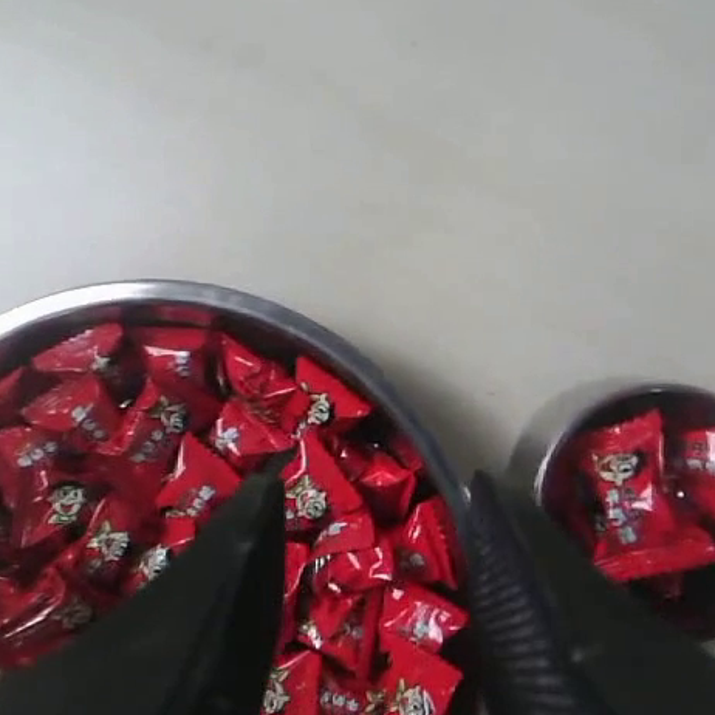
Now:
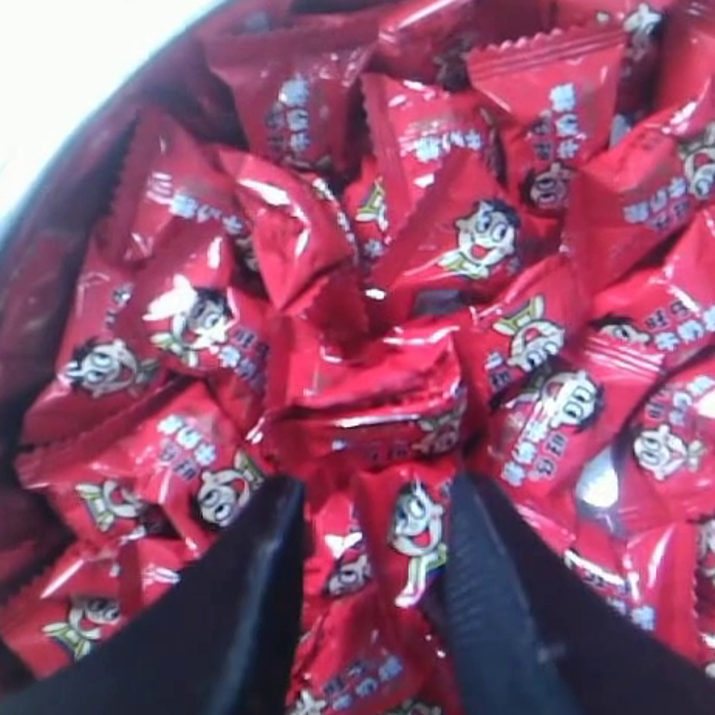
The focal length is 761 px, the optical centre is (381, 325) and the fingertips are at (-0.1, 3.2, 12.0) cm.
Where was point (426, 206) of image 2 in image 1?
[31, 494]
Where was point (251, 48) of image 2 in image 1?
out of view
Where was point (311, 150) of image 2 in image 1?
out of view
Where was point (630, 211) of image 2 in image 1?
[135, 458]
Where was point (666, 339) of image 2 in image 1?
[191, 511]
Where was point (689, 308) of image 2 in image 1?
[193, 492]
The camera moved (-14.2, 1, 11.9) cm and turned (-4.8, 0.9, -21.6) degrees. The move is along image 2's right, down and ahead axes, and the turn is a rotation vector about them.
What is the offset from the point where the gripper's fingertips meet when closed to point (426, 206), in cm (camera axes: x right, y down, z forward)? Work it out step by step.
Same point in image 1: (31, 494)
Lens distortion: small
Corrected for the turn = (31, 494) rotated by (4.8, -0.9, 21.6) degrees = (-7, 289)
Parallax in x = -7 - 426 = -433 px
Pixels from centre = -7 - 381 = -388 px
Depth = (focal length * move right - pixels from centre * move ahead) / parallax = (761 * (-14.2) - (-388) * 11.9) / (-433) = (-10806.2 - (-4617.2)) / (-433) = -6189 / (-433) = 14.3 cm
Right of the camera = (x - centre x) * depth / focal length = (426 - 381) * 14.3 / 761 = 0.8 cm
Down from the camera = (y - centre y) * depth / focal length = (206 - 325) * 14.3 / 761 = -2.2 cm
From the fingertips = (right, down, depth) - fingertips = (0.8, -2.2, 14.3) - (-0.1, 3.2, 12.0) = (0.9, -5.4, 2.3) cm
Between the fingers? no
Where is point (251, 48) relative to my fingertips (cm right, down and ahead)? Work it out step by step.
Same point in image 1: out of view, so can't triangulate
Estimated depth ≈ 13.9 cm
Right of the camera = (x - centre x) * depth / focal length = (251 - 381) * 13.9 / 761 = -2.4 cm
Down from the camera = (y - centre y) * depth / focal length = (48 - 325) * 13.9 / 761 = -5.1 cm
From the fingertips = (right, down, depth) - fingertips = (-2.4, -5.1, 13.9) - (-0.1, 3.2, 12.0) = (-2.3, -8.3, 1.9) cm
Between the fingers? no
